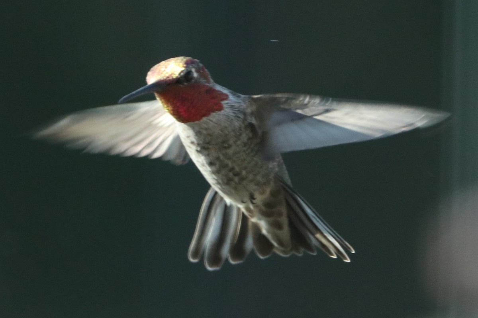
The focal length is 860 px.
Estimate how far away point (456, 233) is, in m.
0.325
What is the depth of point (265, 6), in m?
0.304
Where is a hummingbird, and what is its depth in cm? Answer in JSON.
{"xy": [237, 153], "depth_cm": 23.1}
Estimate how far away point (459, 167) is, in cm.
32.4
